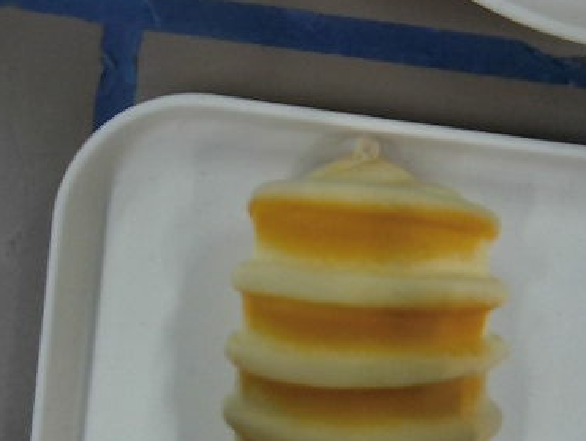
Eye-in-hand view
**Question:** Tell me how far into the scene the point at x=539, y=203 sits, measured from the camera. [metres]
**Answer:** 0.194 m.

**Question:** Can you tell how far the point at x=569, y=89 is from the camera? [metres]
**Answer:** 0.193 m.

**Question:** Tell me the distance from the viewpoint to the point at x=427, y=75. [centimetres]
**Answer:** 19.1 cm.

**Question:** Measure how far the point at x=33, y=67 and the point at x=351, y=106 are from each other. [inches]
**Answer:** 3.2 in.

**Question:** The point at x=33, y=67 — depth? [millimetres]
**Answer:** 187 mm.

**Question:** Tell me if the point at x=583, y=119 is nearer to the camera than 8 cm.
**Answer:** No.

